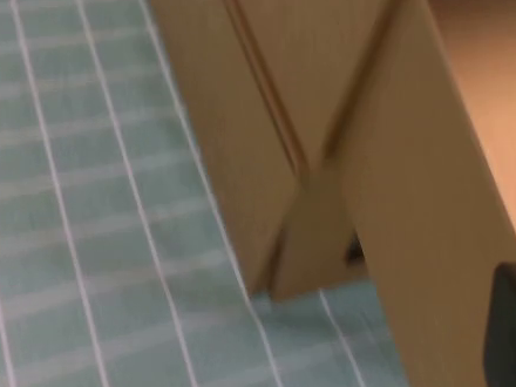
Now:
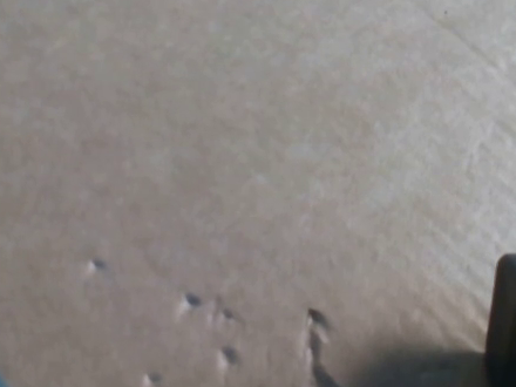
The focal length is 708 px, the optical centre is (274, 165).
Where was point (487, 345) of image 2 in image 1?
on the gripper
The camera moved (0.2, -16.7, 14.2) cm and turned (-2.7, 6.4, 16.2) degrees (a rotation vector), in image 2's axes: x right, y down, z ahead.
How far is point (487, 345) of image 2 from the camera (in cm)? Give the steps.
In image 1: it moves with the camera, so can't triangulate
Depth by eye ~ 12.0 cm
